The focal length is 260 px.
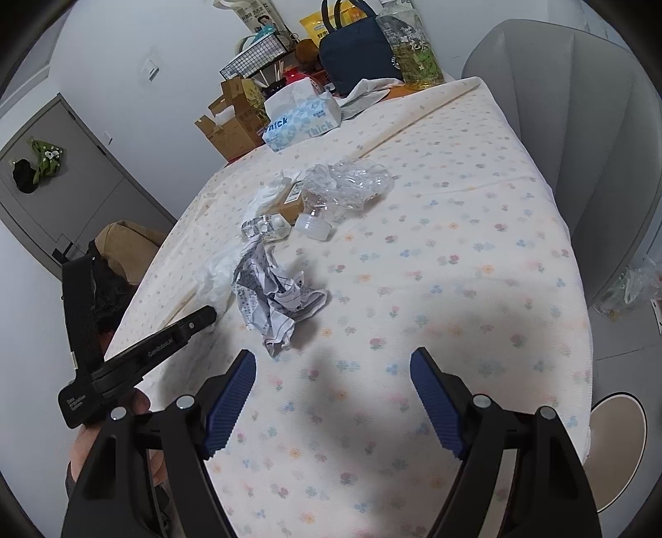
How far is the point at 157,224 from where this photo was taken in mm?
1525

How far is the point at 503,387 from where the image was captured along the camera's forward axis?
10.6 centimetres

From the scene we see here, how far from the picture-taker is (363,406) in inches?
5.45

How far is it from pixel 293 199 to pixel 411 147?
156 millimetres

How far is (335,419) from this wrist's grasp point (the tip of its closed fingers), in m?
0.05

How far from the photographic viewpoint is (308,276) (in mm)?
219

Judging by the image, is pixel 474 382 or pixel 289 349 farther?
pixel 289 349

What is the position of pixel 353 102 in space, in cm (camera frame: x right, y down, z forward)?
(4.9, -40.4, 46.1)

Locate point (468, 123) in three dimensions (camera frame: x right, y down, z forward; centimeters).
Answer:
(17.9, -20.8, 24.7)

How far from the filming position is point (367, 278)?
18.9cm

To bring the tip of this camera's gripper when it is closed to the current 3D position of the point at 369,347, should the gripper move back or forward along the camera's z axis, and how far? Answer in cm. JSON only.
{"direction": "forward", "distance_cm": 2.9}

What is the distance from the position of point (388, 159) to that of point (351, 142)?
0.08 m

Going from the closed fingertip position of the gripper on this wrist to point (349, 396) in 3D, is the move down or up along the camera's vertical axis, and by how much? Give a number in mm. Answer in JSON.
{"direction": "down", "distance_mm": 33}

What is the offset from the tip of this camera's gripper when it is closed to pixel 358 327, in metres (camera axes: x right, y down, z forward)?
(0.017, -0.007, 0.041)

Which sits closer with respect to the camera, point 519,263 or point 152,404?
point 519,263

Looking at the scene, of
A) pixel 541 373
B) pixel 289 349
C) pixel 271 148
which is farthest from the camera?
pixel 271 148

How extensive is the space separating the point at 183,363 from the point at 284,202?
0.685ft

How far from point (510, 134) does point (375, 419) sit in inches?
13.05

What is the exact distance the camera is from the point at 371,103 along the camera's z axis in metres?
0.42

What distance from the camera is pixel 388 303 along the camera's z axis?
0.17 metres

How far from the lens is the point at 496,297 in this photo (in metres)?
0.14

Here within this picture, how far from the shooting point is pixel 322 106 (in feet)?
1.14

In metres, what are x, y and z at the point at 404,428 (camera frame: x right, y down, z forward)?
(0.040, 0.080, 0.120)

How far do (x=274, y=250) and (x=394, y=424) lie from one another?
0.20 m

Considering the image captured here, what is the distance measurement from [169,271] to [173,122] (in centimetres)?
112.1

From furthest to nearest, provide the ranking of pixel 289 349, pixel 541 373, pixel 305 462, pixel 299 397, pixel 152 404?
pixel 152 404 → pixel 289 349 → pixel 299 397 → pixel 305 462 → pixel 541 373

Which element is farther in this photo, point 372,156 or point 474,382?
point 372,156
